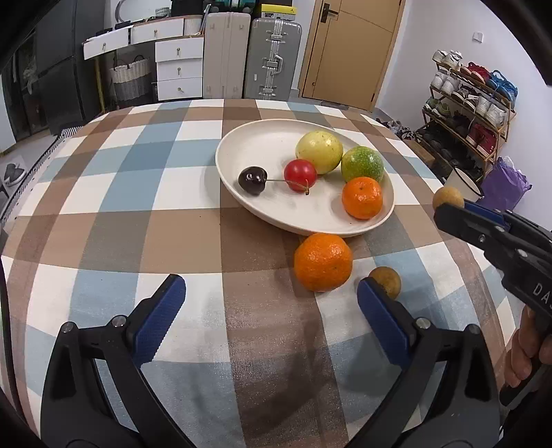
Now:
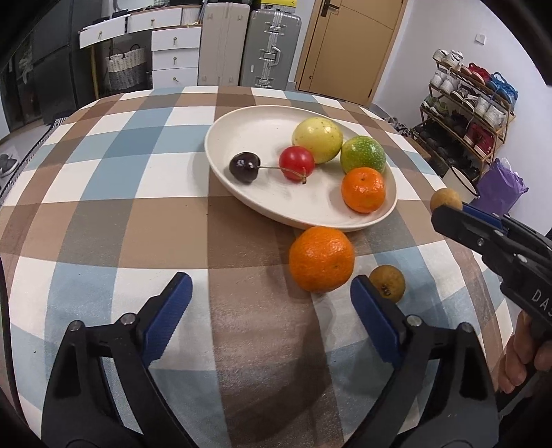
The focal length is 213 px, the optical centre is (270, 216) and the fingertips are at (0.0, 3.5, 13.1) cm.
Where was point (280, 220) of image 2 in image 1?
[286, 228]
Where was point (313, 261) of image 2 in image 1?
[315, 264]
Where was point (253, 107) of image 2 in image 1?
[258, 121]
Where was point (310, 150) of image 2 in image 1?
[312, 163]
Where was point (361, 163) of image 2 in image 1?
[360, 173]
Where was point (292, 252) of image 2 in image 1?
[296, 256]
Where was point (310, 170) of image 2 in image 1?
[313, 181]
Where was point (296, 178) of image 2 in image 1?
[300, 189]
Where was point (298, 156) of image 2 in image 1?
[301, 169]
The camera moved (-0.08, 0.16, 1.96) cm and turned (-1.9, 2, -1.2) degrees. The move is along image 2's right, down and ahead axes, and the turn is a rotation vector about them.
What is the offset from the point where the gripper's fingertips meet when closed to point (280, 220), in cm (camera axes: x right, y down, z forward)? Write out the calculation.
Same point in image 1: (286, 228)
Lens distortion: small
Corrected for the turn = (286, 228) rotated by (1.9, -2, 1.2) degrees = (278, 221)
Shift in x = 278 − 280 = -2 px, too small to triangulate
Estimated depth ≈ 16.0 cm
Right of the camera = (x − centre x) × depth ÷ focal length = (280 − 270) × 16.0 ÷ 213 = 0.8 cm
Down from the camera = (y − centre y) × depth ÷ focal length = (220 − 216) × 16.0 ÷ 213 = 0.3 cm
From the fingertips = (right, down, depth) − fingertips = (0.8, 0.3, 16.0) − (0.0, 3.5, 13.1) = (0.8, -3.2, 2.9) cm
Is that point where the fingertips would close? no
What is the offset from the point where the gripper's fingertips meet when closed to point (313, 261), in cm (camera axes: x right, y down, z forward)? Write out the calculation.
Same point in image 1: (315, 264)
Lens distortion: small
Corrected for the turn = (315, 264) rotated by (1.9, -2, 1.2) degrees = (306, 257)
Shift in x = 306 − 313 = -7 px, too small to triangulate
Estimated depth ≈ 12.6 cm
Right of the camera ≈ 2.7 cm
Down from the camera ≈ 2.8 cm
From the fingertips = (right, down, depth) − fingertips = (2.7, 2.8, 12.6) − (0.0, 3.5, 13.1) = (2.7, -0.7, -0.5) cm
Is that point where the fingertips would close? maybe
